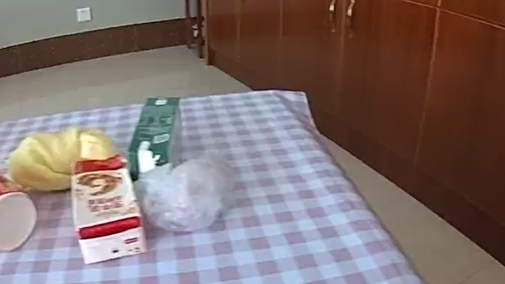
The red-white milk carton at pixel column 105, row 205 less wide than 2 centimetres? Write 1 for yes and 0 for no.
0
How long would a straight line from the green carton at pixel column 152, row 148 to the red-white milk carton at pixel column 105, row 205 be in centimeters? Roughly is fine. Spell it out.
Seven centimetres.
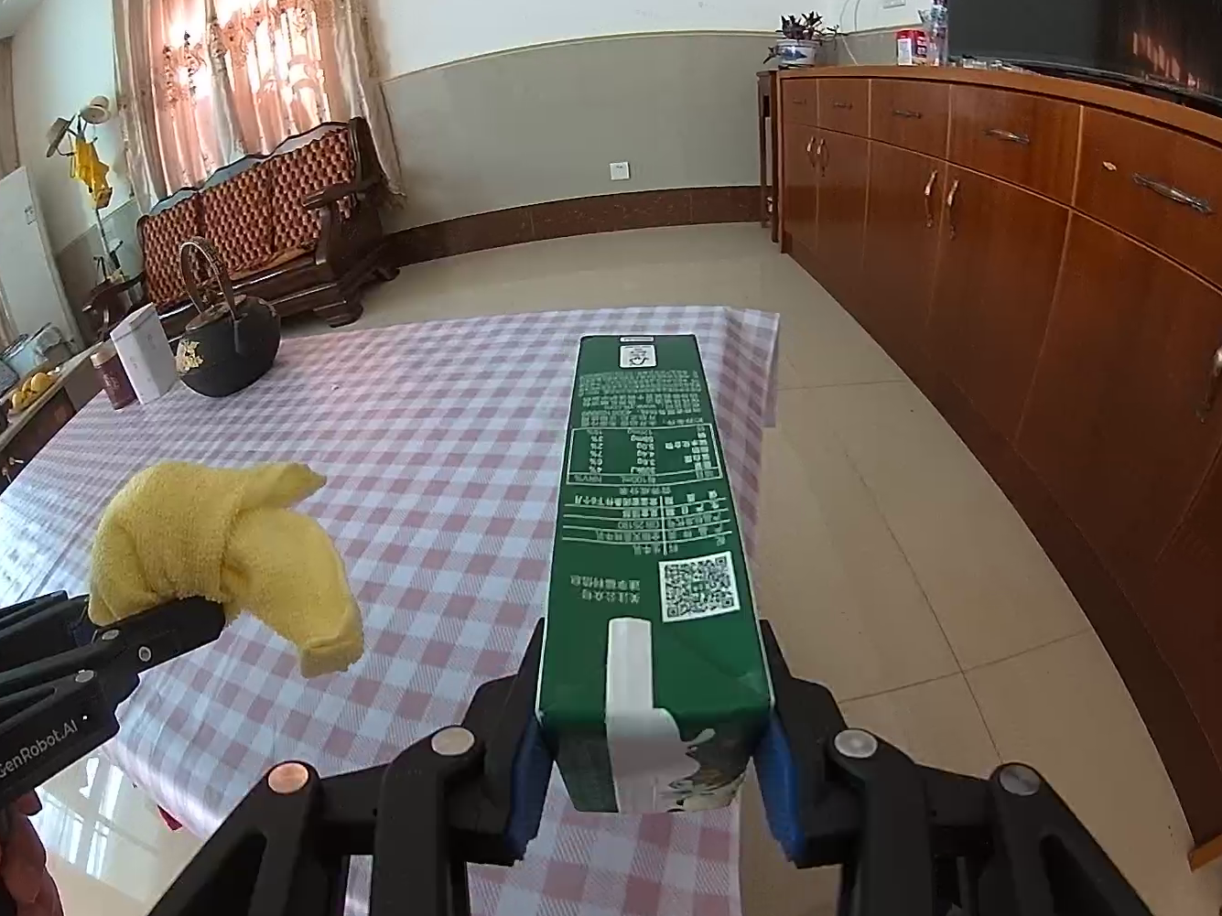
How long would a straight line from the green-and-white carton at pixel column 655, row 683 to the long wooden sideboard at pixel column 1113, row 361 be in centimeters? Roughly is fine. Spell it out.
Eighty-six centimetres.
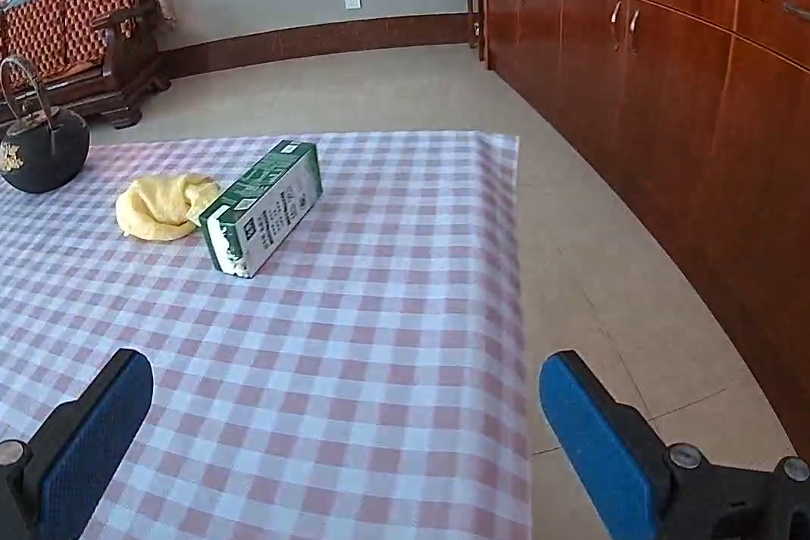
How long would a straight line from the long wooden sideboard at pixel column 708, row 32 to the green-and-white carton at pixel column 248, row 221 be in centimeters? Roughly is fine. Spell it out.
Ninety-three centimetres.
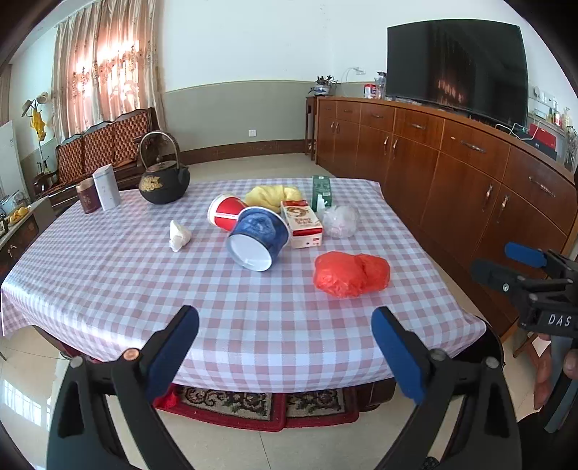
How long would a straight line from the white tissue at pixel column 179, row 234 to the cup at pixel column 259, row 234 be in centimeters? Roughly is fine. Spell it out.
Sixteen centimetres.
